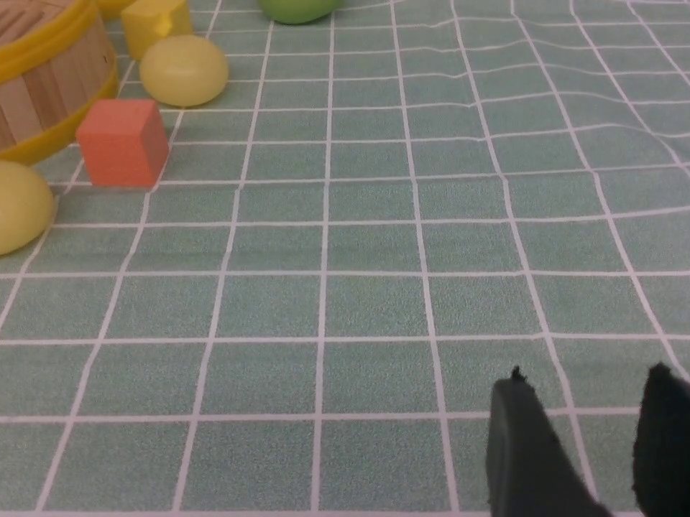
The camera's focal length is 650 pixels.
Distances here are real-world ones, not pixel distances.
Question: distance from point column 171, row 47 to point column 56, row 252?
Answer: 6.5 in.

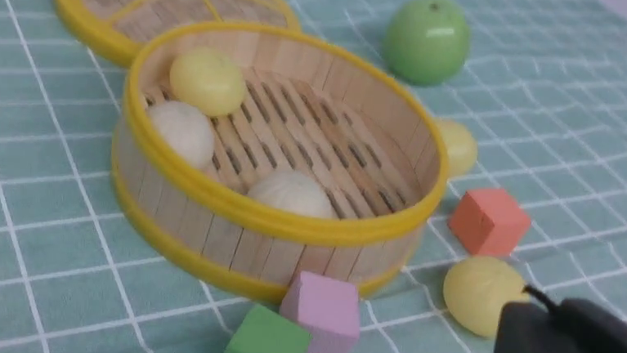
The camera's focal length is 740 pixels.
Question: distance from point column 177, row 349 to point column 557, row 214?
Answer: 13.9 in.

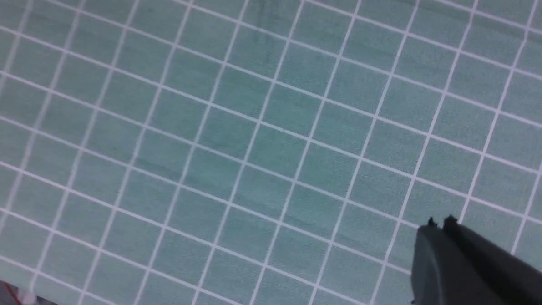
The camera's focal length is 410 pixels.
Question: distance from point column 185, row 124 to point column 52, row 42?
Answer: 6.1 in.

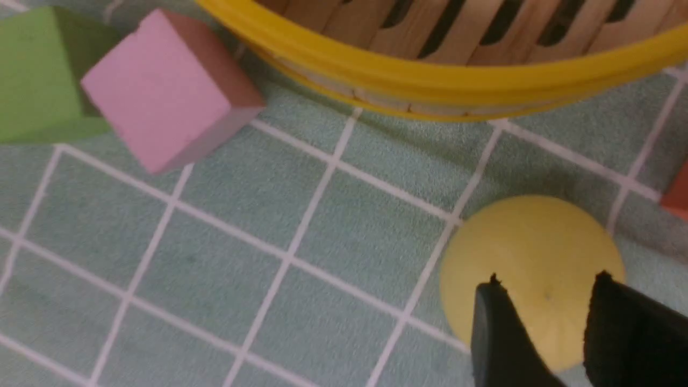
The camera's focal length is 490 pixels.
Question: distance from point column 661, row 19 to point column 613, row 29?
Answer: 0.5 in.

